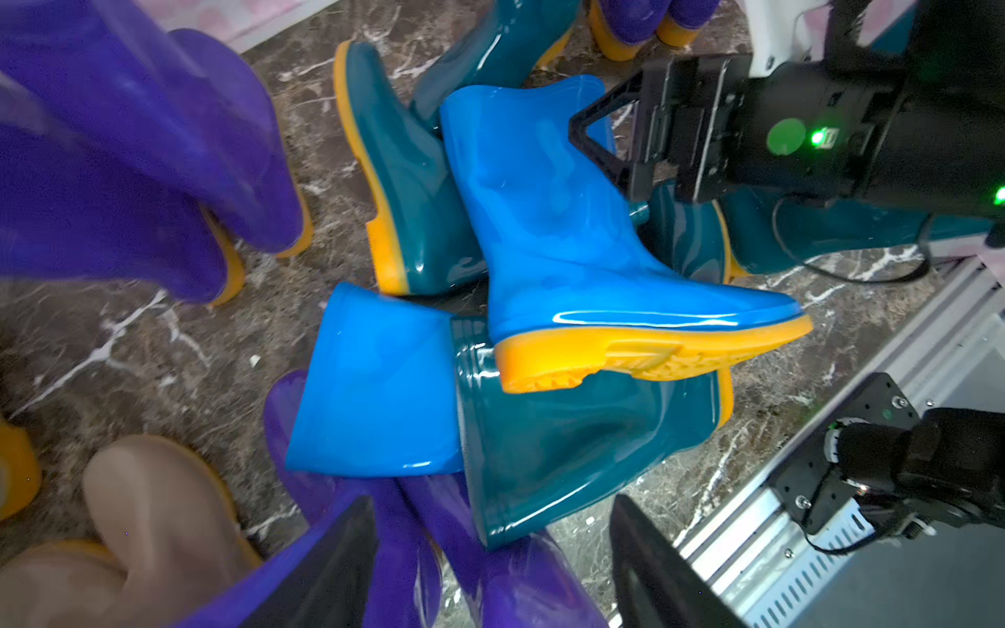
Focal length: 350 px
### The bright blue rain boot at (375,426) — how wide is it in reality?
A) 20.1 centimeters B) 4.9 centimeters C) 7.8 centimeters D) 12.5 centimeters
D) 12.5 centimeters

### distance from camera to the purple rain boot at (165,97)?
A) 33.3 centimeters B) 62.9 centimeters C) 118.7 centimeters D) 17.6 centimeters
D) 17.6 centimeters

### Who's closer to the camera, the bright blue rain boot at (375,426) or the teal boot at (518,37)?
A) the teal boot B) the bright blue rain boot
B) the bright blue rain boot

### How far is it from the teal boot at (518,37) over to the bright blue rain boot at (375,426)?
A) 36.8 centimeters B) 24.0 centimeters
A) 36.8 centimeters

